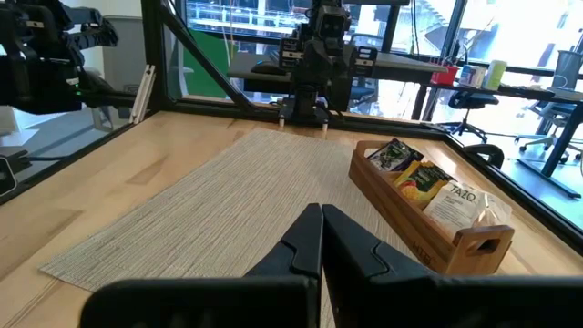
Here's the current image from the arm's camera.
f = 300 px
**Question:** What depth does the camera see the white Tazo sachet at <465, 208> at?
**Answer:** About 12.9 in

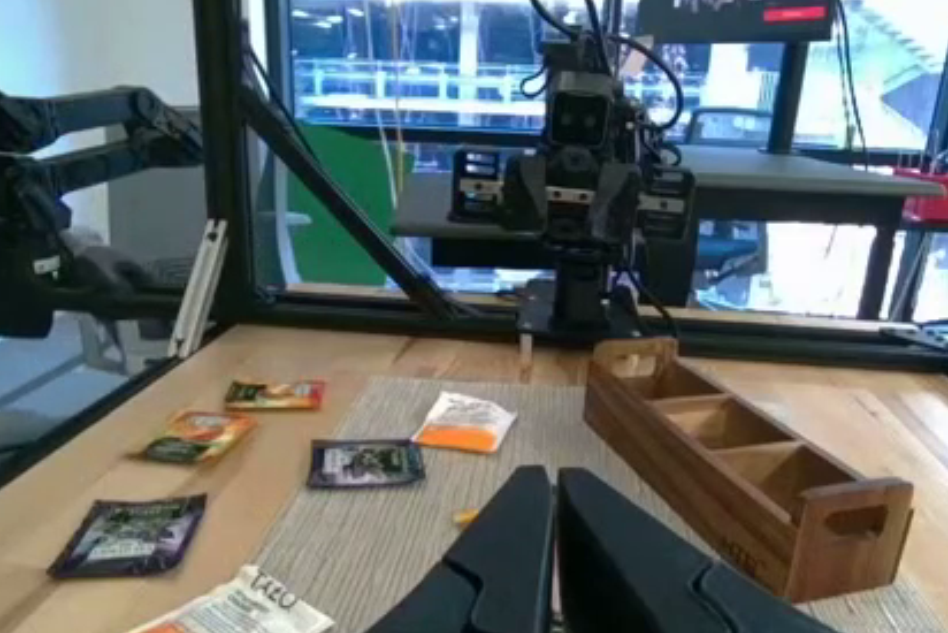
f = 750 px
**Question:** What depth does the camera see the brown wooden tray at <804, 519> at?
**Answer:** About 14.3 in

